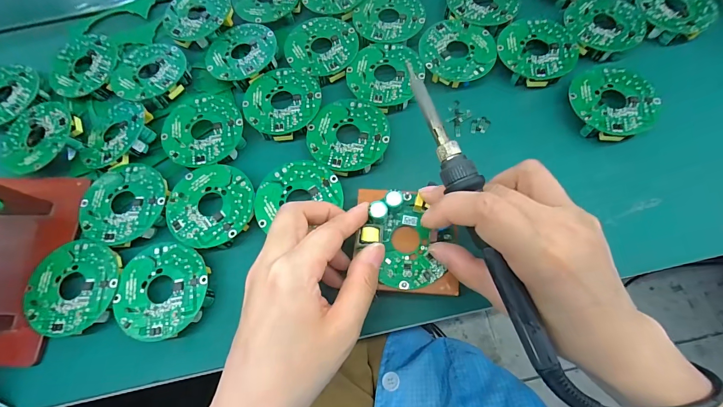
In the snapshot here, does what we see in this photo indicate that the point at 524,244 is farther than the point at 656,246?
No

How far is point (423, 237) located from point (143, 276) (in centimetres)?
19.9

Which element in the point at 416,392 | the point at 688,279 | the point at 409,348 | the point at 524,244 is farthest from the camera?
the point at 688,279

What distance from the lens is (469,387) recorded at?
0.361m

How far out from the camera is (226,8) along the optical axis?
0.305 m

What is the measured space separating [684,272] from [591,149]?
1.013 meters

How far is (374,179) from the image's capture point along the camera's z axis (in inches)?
10.46

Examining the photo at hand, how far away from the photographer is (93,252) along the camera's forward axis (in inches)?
9.34

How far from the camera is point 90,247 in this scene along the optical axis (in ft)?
0.783

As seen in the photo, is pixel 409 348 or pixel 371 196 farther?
pixel 409 348

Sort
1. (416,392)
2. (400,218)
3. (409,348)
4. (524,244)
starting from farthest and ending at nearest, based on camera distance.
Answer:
(409,348), (416,392), (400,218), (524,244)

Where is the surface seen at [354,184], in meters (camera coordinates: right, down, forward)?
(-0.006, -0.015, 0.262)

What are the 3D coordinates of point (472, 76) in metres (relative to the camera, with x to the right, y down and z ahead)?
(0.093, -0.107, 0.274)

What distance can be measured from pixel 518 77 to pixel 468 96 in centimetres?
4.4

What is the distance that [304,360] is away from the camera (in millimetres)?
156

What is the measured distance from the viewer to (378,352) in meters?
0.385

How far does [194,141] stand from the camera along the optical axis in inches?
10.37

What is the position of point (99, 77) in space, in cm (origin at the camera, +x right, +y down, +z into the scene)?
(-23.1, -11.1, 28.8)

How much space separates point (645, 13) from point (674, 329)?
1015 millimetres

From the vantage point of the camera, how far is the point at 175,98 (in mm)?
287

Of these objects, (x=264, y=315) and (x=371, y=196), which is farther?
(x=371, y=196)

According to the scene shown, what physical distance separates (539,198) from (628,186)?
0.444 ft
